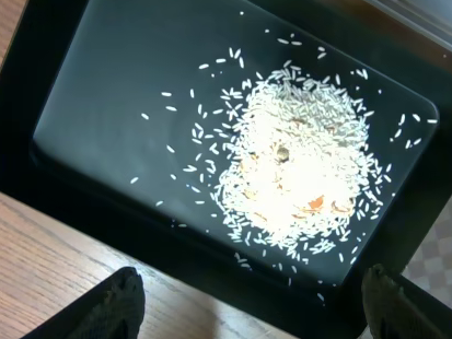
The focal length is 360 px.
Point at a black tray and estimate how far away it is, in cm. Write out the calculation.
Position in the image: (112, 45)
Edges: (19, 25), (427, 229)
Size in pixels = √((427 - 19)² + (229 - 25)²) = 456 px
Physical size ≈ 27.5 cm
Depth = focal length · physical size / size in pixels = 360 · 27.5 / 456 = 21.7 cm
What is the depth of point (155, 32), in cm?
23.7
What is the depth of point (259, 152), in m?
0.25
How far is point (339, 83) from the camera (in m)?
0.24
